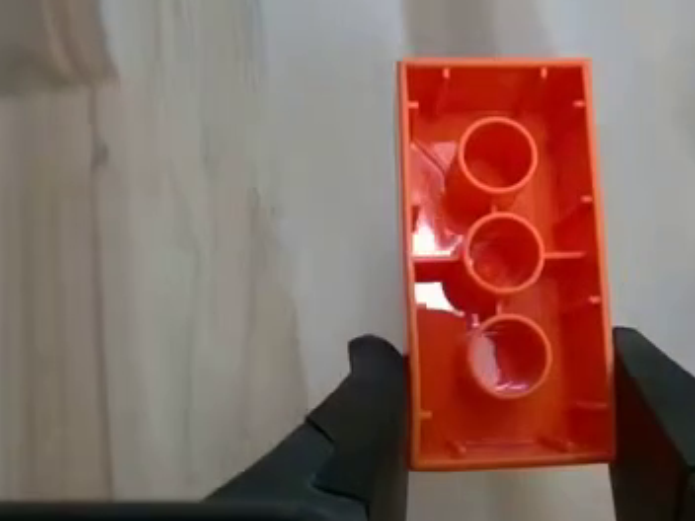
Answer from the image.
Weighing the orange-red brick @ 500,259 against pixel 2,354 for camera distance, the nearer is the orange-red brick @ 500,259.
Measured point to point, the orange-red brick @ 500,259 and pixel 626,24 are 0.136 m apart.
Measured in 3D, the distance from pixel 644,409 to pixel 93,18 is 0.206 m.
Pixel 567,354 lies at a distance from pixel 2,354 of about 0.160 m.
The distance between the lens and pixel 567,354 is 0.094 m.
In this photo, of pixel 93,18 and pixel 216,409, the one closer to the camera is pixel 216,409.
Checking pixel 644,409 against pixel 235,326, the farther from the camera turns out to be pixel 235,326.
